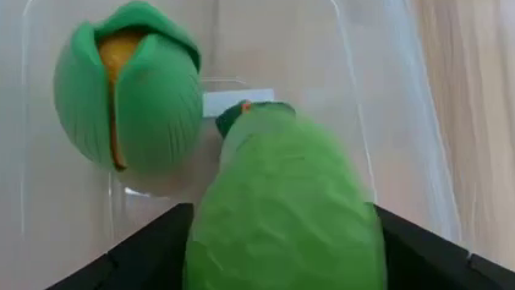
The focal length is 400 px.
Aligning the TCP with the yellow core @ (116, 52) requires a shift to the left.
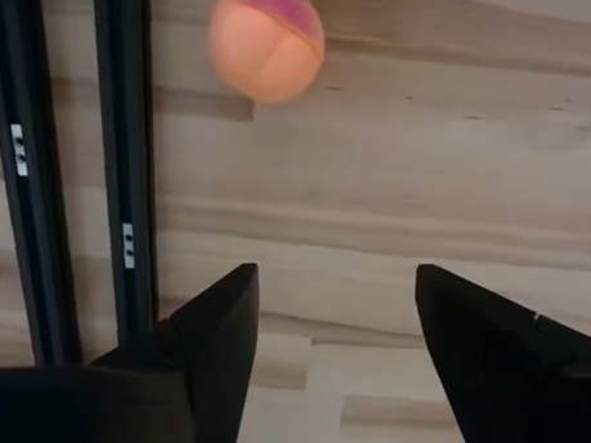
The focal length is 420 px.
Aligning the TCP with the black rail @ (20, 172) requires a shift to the left.
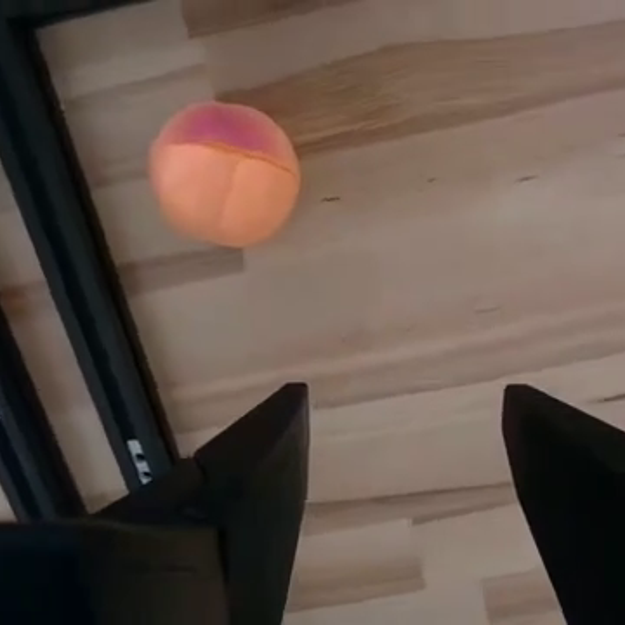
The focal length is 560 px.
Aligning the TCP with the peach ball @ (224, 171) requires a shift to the left.
